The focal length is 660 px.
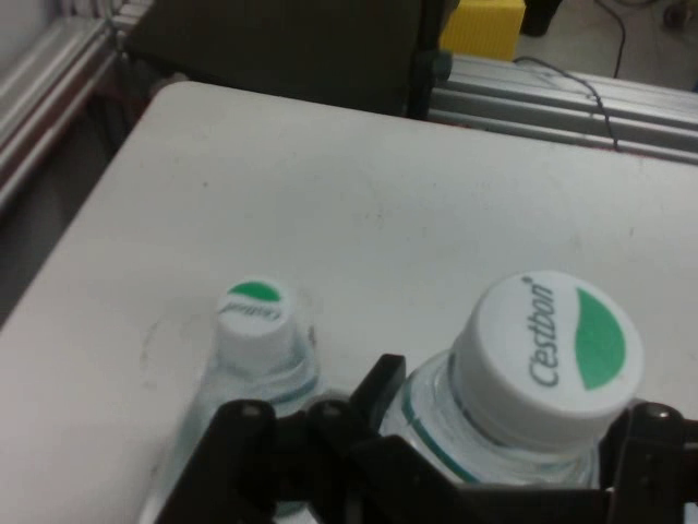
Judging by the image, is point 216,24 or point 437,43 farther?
point 216,24

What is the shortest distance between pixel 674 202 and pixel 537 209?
4.80 inches

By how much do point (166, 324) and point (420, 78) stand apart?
343mm

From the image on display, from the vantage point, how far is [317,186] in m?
0.570

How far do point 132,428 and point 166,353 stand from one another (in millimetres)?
57

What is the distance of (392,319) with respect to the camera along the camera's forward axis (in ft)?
1.587

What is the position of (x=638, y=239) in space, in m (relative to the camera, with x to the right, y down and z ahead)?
(0.236, -0.018, 0.544)

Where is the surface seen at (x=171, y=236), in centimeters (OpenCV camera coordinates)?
(-14.2, -2.0, 52.8)

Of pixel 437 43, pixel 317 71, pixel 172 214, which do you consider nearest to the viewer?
pixel 172 214

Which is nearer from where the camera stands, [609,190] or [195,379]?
[195,379]

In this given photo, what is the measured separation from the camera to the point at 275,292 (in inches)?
10.26

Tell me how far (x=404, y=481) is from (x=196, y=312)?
0.396m

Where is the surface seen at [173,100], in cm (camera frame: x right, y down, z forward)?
(-16.9, -15.4, 63.7)

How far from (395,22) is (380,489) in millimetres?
703

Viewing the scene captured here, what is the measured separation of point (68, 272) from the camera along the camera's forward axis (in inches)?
19.72

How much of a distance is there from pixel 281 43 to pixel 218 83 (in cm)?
8.5

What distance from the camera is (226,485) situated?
111mm

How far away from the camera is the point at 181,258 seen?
51.3 cm

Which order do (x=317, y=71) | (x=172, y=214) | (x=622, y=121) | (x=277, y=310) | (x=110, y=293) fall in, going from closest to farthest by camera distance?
(x=277, y=310)
(x=110, y=293)
(x=172, y=214)
(x=317, y=71)
(x=622, y=121)

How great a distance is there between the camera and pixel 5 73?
711 mm

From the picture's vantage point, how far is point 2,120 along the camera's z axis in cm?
67.0

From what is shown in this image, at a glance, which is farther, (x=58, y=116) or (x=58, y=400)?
(x=58, y=116)

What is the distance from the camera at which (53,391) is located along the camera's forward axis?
1.436ft
